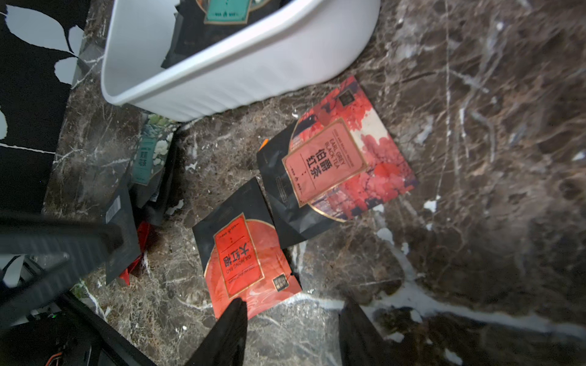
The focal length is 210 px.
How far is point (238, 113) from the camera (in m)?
0.189
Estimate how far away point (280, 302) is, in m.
0.141
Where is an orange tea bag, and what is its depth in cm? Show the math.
Pixel: (250, 260)
Edges: (219, 206), (262, 311)
Size in the image = √((262 − 219)² + (311 − 206)²) = 113 px
Real size ≈ 8.5 cm
Distance from the camera = focal length × real size / size in the image = 210 × 8.5 / 113 = 15.8 cm
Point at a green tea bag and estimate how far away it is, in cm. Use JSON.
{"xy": [152, 148], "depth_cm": 21.9}
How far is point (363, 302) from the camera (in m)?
0.116
